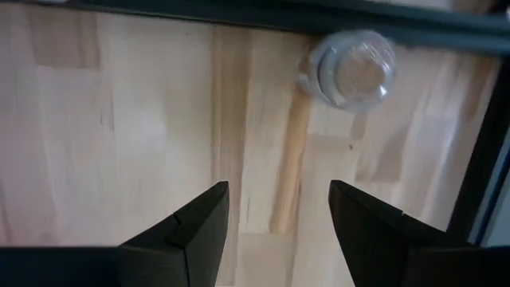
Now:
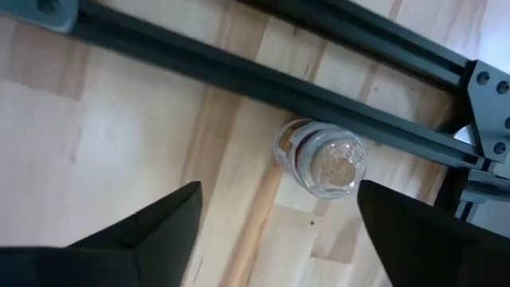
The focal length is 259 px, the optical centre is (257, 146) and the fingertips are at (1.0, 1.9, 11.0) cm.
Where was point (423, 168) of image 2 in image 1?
[471, 65]
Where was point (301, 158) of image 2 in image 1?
[323, 74]
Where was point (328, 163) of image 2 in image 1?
[352, 71]
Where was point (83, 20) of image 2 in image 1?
out of view
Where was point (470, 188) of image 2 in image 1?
out of view
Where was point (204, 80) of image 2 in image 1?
[207, 18]
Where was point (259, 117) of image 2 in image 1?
[274, 48]
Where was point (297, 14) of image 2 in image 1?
out of view
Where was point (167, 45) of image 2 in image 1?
out of view
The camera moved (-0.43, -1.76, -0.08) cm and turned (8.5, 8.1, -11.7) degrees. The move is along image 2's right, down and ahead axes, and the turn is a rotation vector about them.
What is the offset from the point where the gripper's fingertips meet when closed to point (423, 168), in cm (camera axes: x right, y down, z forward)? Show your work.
Same point in image 1: (471, 65)
Lens distortion: small
Without the rotation = (471, 65) rotated by (-8.5, -8.1, 11.7) degrees = (419, 147)
Disparity in y = 147 - 168 = -21 px
Pixels from centre = 147 - 146 = 1 px
Depth = (focal length × move down - pixels from centre × move ahead) / disparity = (259 × (-1.76) - 1 × (-0.08)) / (-21) = (-455.84 - (-0.08)) / (-21) = -455.76 / (-21) = 21.7 cm
Right of the camera ≈ 14.1 cm
Down from the camera ≈ 1.9 cm
From the fingertips = (right, down, depth) - fingertips = (14.1, 1.9, 21.7) - (1.0, 1.9, 11.0) = (13.1, 0.0, 10.7) cm
Would the fingertips close on that exact spot? no
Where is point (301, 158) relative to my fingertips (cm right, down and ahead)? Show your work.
Same point in image 1: (323, 74)
Lens distortion: small
Without the rotation = (323, 74) rotated by (-8.5, -8.1, 11.7) degrees = (293, 126)
Disparity in y = 126 - 158 = -32 px
Pixels from centre = 126 - 146 = -20 px
Depth = (focal length × move down - pixels from centre × move ahead) / disparity = (259 × (-1.76) - (-20) × (-0.08)) / (-32) = (-455.84 - 1.6) / (-32) = -457.44 / (-32) = 14.3 cm
Right of the camera = (x - centre x) × depth / focal length = (301 - 257) × 14.3 / 259 = 2.4 cm
Down from the camera = (y - centre y) × depth / focal length = (158 - 146) × 14.3 / 259 = 0.7 cm
From the fingertips = (right, down, depth) - fingertips = (2.4, 0.7, 14.3) - (1.0, 1.9, 11.0) = (1.4, -1.2, 3.3) cm
Would the fingertips close on that exact spot? no
